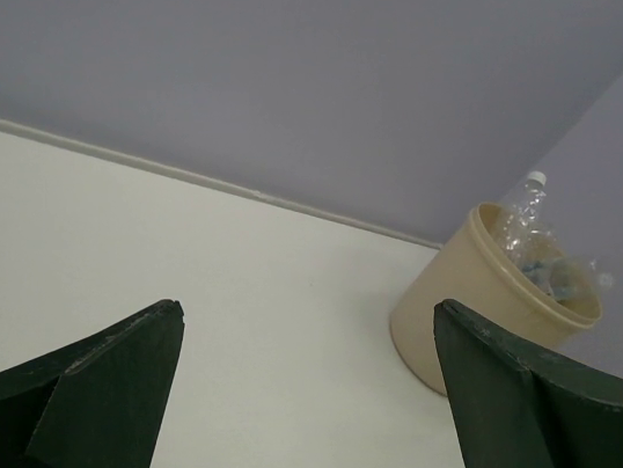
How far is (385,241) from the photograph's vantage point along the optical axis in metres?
0.990

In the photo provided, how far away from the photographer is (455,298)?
2.107ft

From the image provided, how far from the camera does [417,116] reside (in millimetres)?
850

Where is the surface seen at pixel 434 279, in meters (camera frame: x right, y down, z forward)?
(0.188, 0.070, 0.680)

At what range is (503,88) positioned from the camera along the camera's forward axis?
852mm

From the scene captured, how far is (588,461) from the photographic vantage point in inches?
2.45

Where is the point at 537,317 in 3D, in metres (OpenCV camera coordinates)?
(0.301, 0.111, 0.584)

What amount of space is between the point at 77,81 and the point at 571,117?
3.035ft

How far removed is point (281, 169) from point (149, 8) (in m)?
0.341

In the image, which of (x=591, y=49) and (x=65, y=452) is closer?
(x=65, y=452)

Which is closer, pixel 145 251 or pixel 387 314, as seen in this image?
pixel 145 251

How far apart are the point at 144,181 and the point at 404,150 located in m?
0.488

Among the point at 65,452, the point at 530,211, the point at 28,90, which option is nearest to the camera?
the point at 65,452

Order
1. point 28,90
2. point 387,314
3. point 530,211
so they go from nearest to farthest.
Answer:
point 28,90, point 530,211, point 387,314

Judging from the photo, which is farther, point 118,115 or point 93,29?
point 118,115

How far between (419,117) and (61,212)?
617mm

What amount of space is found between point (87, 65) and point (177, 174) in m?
0.209

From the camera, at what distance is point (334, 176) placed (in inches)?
35.61

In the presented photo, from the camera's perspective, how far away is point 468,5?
2.375 feet

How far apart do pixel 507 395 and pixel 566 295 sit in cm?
71.0

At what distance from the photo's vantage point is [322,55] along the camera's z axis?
2.382 ft

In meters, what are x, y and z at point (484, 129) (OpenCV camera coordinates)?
(0.349, -0.211, 0.909)

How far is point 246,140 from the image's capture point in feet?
2.630
